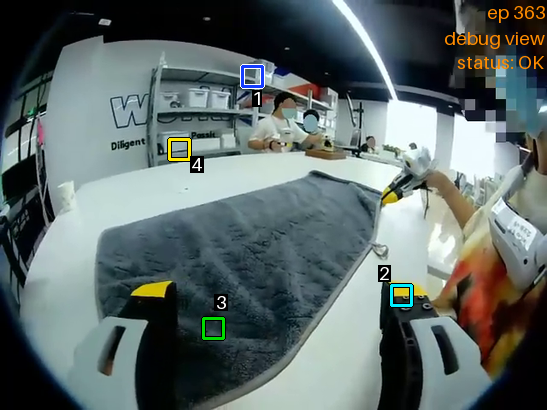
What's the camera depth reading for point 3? 12 centimetres
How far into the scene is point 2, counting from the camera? 7 centimetres
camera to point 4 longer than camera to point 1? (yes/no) no
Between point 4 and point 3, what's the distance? 246 centimetres
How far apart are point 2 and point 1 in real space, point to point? 333 centimetres
